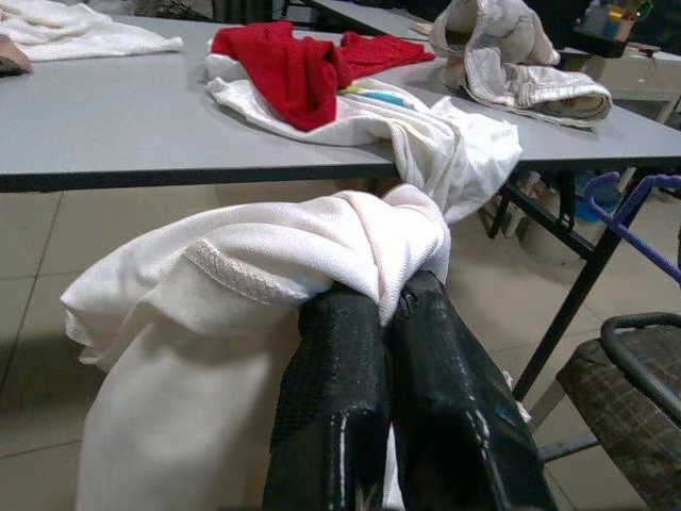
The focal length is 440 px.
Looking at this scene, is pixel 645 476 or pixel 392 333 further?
pixel 645 476

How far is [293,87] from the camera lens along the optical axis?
1.517 ft

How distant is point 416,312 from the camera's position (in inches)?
2.93

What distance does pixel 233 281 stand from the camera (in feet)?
0.27

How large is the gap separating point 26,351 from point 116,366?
1.12 metres

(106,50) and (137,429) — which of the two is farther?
(106,50)

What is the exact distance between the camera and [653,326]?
0.77 meters

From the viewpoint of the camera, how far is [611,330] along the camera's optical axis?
0.71 meters

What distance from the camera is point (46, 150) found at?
365mm

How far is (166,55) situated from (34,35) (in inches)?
6.77

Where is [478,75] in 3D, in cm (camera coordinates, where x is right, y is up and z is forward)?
(20.6, 28.4, 67.5)

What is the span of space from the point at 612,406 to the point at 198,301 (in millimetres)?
734

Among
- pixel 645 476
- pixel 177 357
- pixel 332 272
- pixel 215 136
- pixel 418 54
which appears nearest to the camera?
pixel 332 272

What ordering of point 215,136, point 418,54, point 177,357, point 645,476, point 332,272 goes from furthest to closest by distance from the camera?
1. point 418,54
2. point 645,476
3. point 215,136
4. point 177,357
5. point 332,272

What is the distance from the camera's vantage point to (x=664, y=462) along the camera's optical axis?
0.58 m

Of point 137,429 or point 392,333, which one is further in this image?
point 137,429

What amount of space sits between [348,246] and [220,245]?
0.98 inches

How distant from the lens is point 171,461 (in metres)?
0.10

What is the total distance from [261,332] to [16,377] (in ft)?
3.71

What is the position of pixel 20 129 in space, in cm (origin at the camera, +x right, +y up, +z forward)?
(-29.8, 11.6, 39.2)

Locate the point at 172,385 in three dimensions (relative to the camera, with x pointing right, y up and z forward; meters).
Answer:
(-0.041, -0.031, 0.103)

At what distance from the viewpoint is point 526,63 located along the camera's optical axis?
30.90 inches
